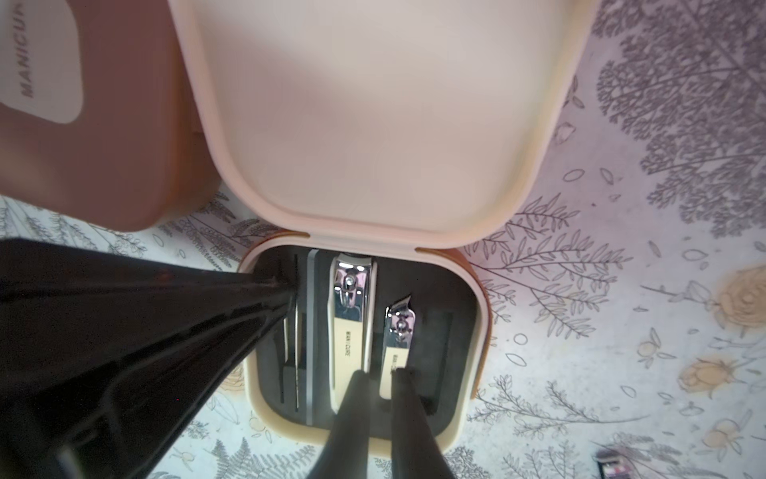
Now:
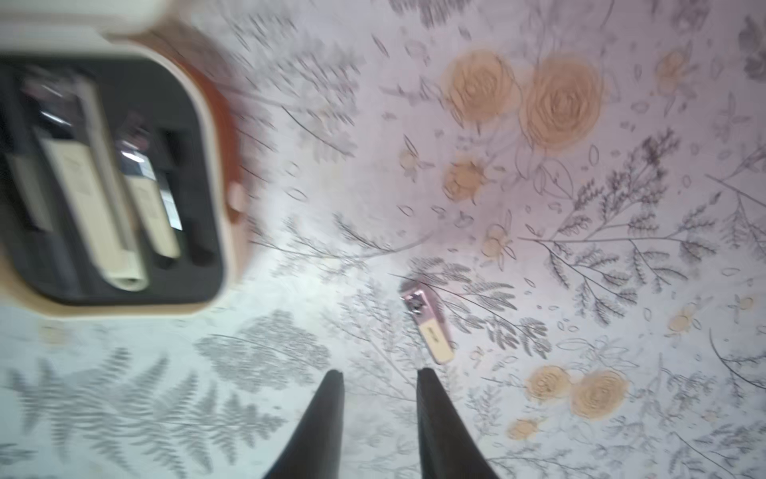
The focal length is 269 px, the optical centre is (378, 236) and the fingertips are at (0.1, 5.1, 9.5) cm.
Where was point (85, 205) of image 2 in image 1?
[343, 361]
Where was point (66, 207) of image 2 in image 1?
[322, 356]
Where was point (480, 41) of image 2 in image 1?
out of view
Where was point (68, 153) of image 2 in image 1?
[348, 327]
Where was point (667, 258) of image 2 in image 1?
out of view
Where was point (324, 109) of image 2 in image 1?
[572, 295]
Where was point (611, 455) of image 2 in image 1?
out of view
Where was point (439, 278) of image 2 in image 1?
[642, 454]
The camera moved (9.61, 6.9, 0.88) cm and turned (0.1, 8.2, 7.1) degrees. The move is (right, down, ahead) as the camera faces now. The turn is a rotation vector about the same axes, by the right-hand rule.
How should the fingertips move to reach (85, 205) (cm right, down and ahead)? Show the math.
Same point in image 1: (343, 361)
Lens distortion: small
With the camera's turn undone = (343, 361) rotated by (-0.1, -8.2, -7.1) degrees = (319, 371)
Disparity in x = 319 − 85 = 234 px
Pixels from centre = 319 − 378 = -59 px
Depth = (focal length × move right − pixels from centre × move ahead) / disparity = (269 × 9.61 − (-59) × 0.88) / 234 = (2585.09 − (-51.92)) / 234 = 2637.01 / 234 = 11.3 cm
Right of the camera = (x − centre x) × depth / focal length = (85 − 378) × 11.3 / 269 = -12.3 cm
Down from the camera = (y − centre y) × depth / focal length = (205 − 236) × 11.3 / 269 = -1.3 cm
Offset = (right, down, depth) − fingertips = (-12.3, -1.3, 11.3) − (0.1, 5.1, 9.5) = (-12.4, -6.4, 1.8) cm
Would the fingertips close on that exact spot? no
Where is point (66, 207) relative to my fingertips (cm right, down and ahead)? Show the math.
Same point in image 1: (322, 356)
Lens distortion: small
With the camera's turn undone = (322, 356) rotated by (-0.1, -8.2, -7.1) degrees = (297, 370)
Disparity in x = 297 − 66 = 231 px
Pixels from centre = 297 − 378 = -81 px
Depth = (focal length × move right − pixels from centre × move ahead) / disparity = (269 × 9.61 − (-81) × 0.88) / 231 = (2585.09 − (-71.28)) / 231 = 2656.37 / 231 = 11.5 cm
Right of the camera ≈ -13.4 cm
Down from the camera ≈ -1.1 cm
Offset = (right, down, depth) − fingertips = (-13.4, -1.1, 11.5) − (0.1, 5.1, 9.5) = (-13.5, -6.2, 2.0) cm
Would the fingertips close on that exact spot? no
